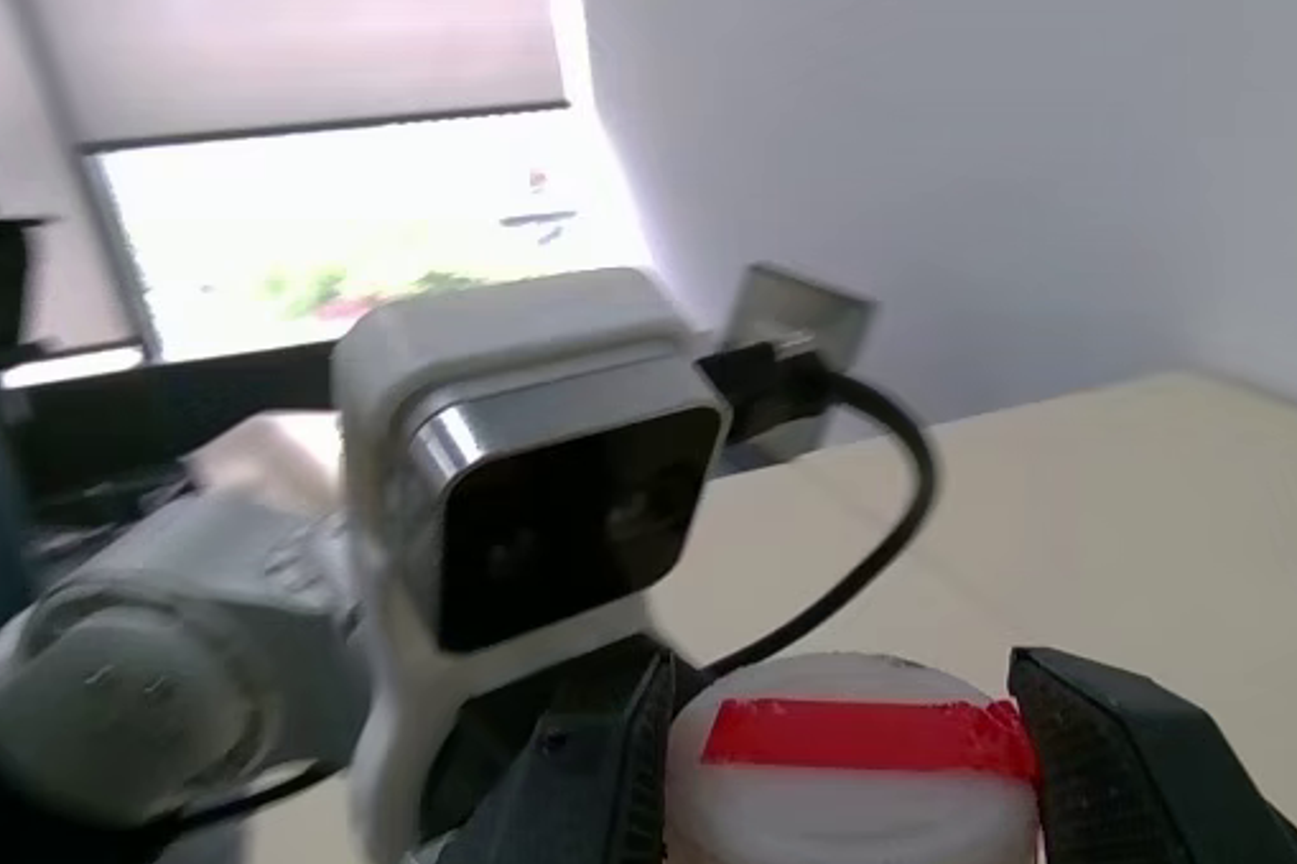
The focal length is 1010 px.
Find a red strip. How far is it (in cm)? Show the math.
Position in the image: (888, 737)
Edges: (713, 724), (1029, 742)
Apparent size = sqrt((1029 - 713)^2 + (742 - 724)^2) = 317 px
Real size ≈ 3.0 cm
Distance = focal length * real size / apparent size = 1010 * 3.0 / 317 = 9.6 cm
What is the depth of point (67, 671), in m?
0.221
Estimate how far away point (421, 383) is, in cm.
12.8
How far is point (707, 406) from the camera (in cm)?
13.8
